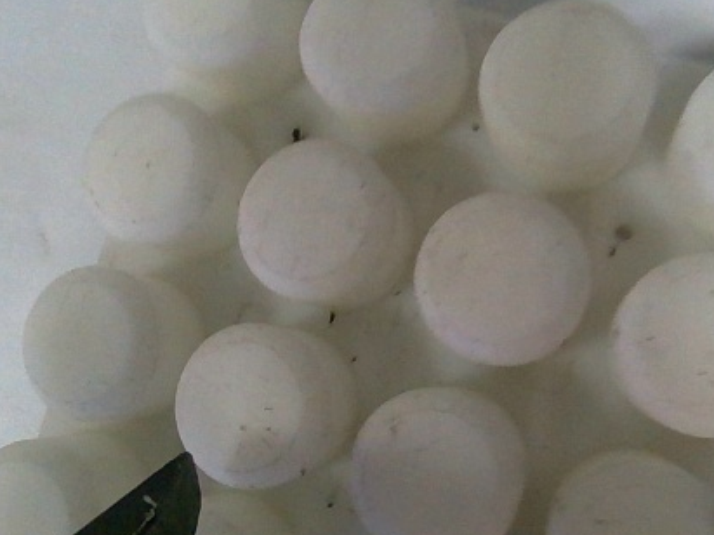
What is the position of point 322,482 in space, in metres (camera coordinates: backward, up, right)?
(-0.124, -0.039, -0.006)

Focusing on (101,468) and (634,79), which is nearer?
(634,79)

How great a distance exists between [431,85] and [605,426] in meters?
0.063

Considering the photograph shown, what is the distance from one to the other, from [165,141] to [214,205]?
1.4 centimetres

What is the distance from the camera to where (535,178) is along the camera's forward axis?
11.5 cm

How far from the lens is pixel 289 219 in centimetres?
11.4

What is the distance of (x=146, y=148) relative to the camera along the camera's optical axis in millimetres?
126

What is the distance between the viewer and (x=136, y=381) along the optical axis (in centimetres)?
12.2

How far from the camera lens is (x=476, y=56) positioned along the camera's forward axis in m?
0.126

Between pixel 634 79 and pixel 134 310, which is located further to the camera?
pixel 134 310

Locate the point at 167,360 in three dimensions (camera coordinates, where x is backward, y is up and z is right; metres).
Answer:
(-0.124, -0.017, -0.033)

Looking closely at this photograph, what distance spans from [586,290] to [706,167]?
25 millimetres

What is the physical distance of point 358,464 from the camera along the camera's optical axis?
106 mm

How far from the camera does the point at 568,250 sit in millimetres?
102

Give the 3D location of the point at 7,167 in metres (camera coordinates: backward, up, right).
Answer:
(-0.172, 0.023, -0.082)

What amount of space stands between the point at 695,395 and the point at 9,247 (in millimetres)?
152

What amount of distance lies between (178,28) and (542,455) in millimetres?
96

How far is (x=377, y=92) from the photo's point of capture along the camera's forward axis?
113 mm

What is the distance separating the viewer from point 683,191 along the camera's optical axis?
0.351ft

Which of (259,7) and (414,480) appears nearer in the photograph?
(414,480)
